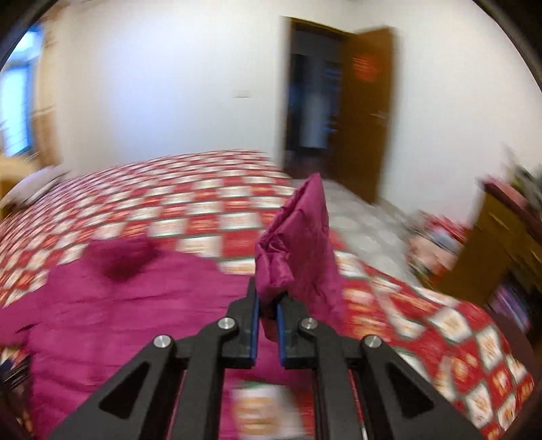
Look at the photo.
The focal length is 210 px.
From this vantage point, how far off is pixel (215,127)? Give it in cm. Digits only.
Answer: 190.4
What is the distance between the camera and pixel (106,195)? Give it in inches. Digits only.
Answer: 28.4
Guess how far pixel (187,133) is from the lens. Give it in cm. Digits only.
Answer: 183.8
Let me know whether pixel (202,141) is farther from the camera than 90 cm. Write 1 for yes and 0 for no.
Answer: 1
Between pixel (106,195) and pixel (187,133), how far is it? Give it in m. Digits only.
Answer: 1.408
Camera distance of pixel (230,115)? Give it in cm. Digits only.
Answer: 188.0
